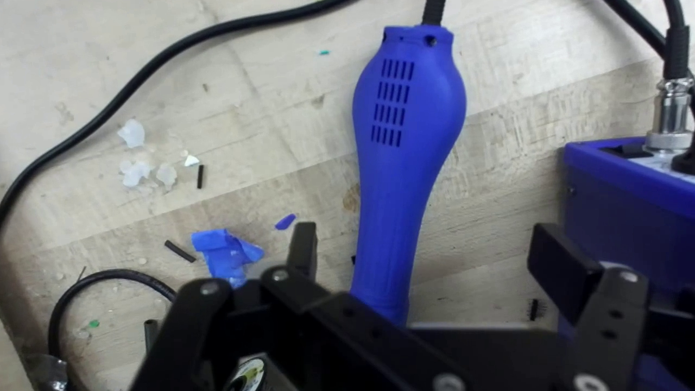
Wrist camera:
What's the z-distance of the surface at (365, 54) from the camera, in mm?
211
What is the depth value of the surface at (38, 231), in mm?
243
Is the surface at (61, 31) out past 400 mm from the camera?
no
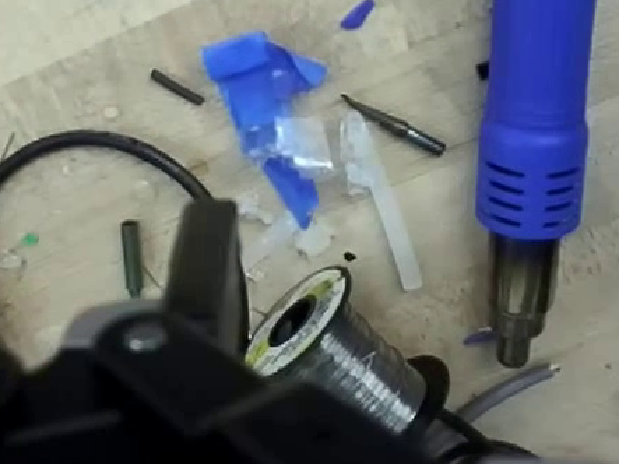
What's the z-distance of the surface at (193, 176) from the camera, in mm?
375
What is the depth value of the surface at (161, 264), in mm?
392
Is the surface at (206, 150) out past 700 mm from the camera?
no
